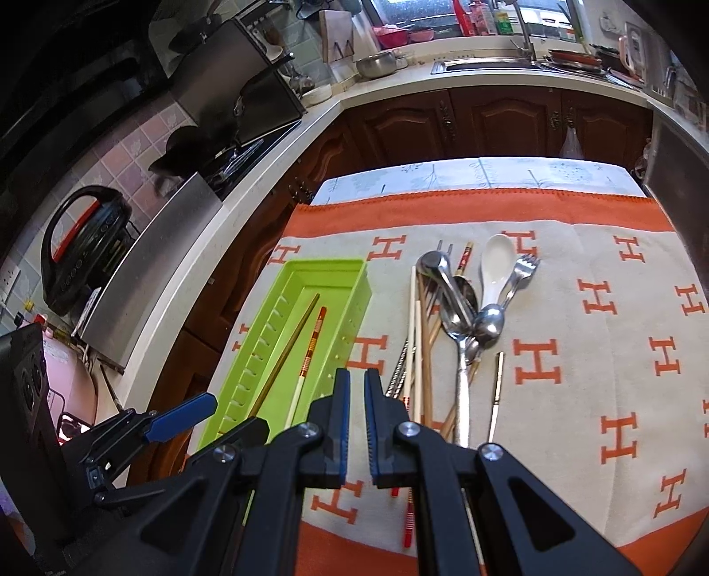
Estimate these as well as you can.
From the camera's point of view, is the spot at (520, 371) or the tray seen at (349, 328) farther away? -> The tray seen at (349, 328)
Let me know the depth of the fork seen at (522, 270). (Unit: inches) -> ~10 inches
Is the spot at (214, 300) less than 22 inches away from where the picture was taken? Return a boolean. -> True
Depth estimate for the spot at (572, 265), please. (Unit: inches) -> ~9 inches
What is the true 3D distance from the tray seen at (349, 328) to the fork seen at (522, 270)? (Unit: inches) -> ~8 inches
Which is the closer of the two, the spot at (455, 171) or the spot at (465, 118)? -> The spot at (455, 171)
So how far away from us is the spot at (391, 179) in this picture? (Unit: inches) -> ~19 inches
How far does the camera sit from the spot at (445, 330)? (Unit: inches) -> ~10 inches
